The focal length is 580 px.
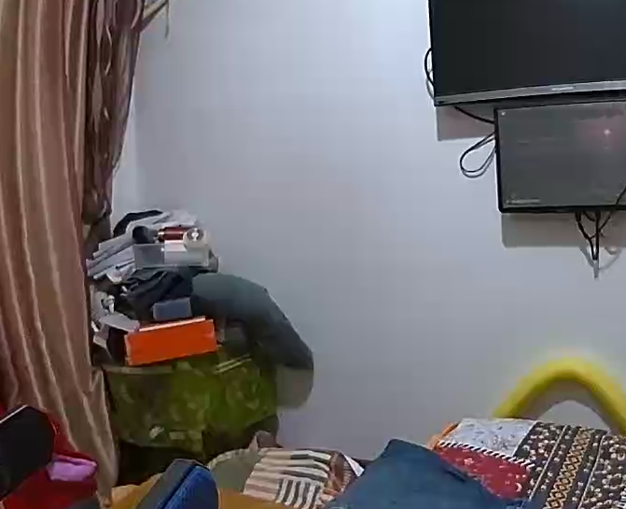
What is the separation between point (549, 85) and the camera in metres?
1.349

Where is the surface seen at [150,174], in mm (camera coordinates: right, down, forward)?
(-668, -326, 2270)

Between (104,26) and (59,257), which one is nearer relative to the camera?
(59,257)

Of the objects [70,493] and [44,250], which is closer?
[70,493]

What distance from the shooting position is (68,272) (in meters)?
1.791

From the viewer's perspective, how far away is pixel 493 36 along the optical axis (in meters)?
1.417

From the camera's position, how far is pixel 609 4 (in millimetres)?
1237

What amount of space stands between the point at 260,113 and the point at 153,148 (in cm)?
55.8

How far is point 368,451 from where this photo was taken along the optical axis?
6.042ft

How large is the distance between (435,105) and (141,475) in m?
1.516

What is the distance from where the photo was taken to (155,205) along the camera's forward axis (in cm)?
226.8

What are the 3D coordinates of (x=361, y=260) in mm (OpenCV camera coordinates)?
(150, 17, 1781)

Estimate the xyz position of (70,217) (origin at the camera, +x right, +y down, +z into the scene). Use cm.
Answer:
(-83.2, -13.7, 183.6)

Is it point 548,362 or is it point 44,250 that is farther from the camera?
point 44,250

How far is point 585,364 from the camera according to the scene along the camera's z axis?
142.1 centimetres

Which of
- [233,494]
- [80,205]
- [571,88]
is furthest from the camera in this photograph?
[80,205]

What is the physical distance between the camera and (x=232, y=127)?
201.1cm

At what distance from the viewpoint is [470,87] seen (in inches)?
57.77

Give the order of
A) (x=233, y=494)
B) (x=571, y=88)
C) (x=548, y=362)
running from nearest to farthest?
(x=233, y=494), (x=571, y=88), (x=548, y=362)

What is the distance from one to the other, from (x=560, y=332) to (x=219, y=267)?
1.201 meters

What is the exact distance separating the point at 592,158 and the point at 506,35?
1.341 ft

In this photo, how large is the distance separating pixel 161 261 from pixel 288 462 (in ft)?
2.795

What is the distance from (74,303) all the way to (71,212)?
0.303 meters
